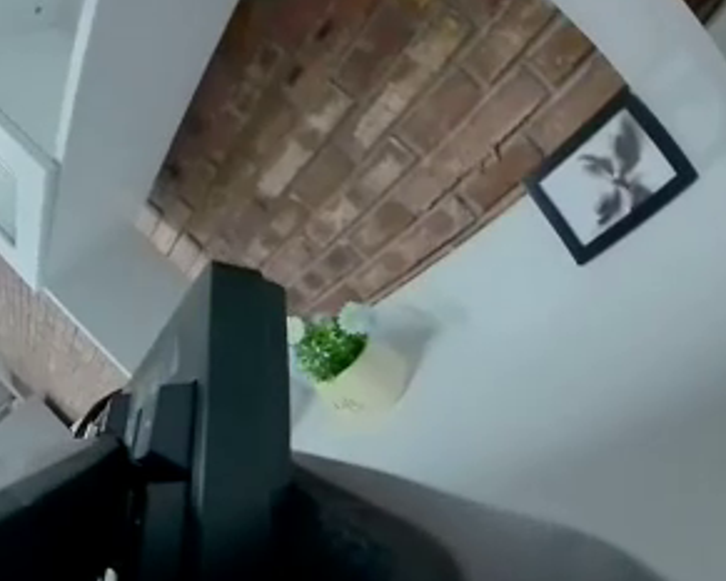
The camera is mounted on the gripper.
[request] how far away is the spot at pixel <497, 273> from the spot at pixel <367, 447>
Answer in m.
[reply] 0.275 m.
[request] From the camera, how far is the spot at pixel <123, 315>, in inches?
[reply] 21.8 in.
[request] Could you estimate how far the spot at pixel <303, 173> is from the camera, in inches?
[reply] 23.2 in.
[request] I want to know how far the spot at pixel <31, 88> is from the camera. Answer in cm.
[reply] 31.5 cm.
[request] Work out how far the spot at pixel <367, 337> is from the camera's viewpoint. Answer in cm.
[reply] 53.3 cm.
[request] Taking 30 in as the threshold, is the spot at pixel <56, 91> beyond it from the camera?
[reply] Nope.
